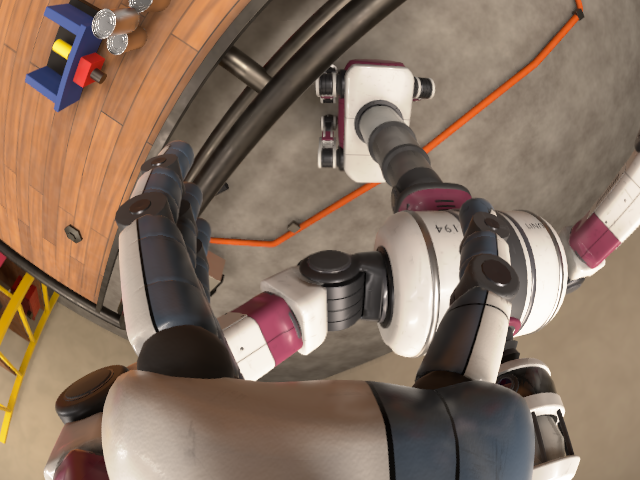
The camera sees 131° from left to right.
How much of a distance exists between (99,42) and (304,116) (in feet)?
3.99

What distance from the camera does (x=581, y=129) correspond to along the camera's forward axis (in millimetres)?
1448

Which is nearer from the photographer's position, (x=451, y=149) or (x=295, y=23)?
(x=295, y=23)

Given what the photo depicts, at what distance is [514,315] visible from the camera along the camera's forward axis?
32.2cm

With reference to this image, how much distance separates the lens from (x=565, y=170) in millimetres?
1726

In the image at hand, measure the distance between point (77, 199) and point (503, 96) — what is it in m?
2.30

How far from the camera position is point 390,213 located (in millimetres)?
2030

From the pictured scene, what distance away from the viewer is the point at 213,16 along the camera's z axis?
45.3 cm

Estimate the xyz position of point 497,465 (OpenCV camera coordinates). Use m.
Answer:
(0.027, 0.034, 0.026)

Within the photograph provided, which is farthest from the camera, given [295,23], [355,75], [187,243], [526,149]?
[526,149]

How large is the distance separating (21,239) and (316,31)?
64.48 inches

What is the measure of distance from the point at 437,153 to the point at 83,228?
199.2cm

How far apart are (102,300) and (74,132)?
0.90 meters

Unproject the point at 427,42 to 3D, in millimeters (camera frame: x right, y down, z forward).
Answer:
(592, -1088, 1200)

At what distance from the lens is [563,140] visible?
5.051ft

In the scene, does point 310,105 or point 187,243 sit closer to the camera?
point 187,243

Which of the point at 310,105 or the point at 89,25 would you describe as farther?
the point at 310,105

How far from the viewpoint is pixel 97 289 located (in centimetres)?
111.3

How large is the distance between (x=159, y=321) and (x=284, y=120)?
165.6cm

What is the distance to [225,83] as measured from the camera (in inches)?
52.92

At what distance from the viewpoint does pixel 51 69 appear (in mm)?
413

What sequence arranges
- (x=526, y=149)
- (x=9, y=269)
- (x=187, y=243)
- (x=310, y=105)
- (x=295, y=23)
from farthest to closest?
(x=9, y=269)
(x=526, y=149)
(x=310, y=105)
(x=295, y=23)
(x=187, y=243)

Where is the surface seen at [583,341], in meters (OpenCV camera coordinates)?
(2.704, 1.042, 1.835)
